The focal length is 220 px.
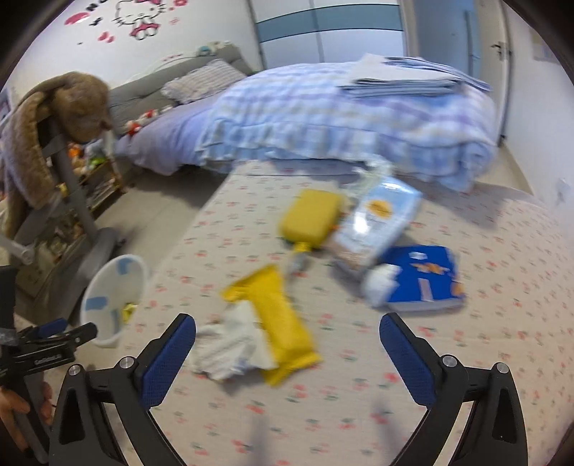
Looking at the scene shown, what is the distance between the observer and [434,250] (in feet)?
0.719

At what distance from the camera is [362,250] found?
0.693 feet

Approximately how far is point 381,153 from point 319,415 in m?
0.346

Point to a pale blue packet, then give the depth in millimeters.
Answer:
[382,218], 218 millimeters

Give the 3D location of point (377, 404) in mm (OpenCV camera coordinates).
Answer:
(80, 137, 154)

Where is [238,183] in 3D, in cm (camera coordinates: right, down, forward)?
(-9.7, -13.4, 41.0)

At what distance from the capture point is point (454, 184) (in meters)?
0.276

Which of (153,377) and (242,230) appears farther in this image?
(242,230)

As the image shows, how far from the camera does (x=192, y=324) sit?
0.343 feet

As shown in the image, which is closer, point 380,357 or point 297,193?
point 380,357

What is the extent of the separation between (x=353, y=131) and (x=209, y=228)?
0.279 meters

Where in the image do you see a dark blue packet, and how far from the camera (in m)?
(423, 283), 0.200 m

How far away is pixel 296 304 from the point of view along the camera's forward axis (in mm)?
235

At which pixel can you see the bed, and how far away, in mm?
[340,118], 308 mm

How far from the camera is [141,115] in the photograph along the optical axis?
1021mm

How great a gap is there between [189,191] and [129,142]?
24.38 inches

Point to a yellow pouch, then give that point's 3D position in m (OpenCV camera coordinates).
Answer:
(310,217), at (0.028, -0.044, 0.274)

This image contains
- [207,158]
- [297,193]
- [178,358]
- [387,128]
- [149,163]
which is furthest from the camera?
[149,163]

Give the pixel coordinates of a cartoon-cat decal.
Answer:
(139,17)

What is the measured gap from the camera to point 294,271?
0.862 feet

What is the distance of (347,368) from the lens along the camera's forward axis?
0.599 ft

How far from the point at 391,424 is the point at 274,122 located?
0.496m

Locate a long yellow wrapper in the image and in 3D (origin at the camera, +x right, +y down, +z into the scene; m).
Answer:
[283,322], at (-0.005, 0.068, 0.206)
